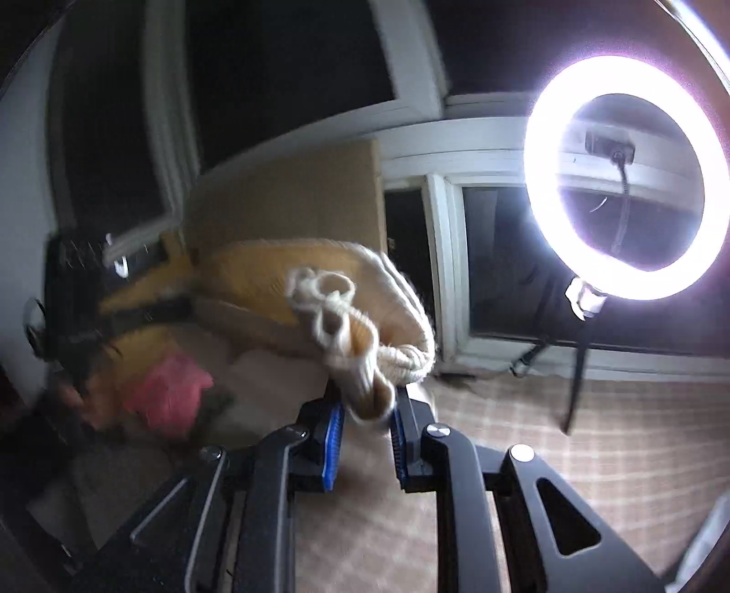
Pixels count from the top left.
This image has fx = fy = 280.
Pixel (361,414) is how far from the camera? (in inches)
3.9
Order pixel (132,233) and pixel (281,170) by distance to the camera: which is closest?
pixel (281,170)
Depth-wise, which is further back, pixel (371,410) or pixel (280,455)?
pixel (371,410)
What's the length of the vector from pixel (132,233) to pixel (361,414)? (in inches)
32.3
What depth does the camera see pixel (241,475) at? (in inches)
2.5
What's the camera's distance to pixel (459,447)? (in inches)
2.7
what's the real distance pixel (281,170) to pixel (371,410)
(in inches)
16.8
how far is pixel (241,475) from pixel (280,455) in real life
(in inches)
0.5
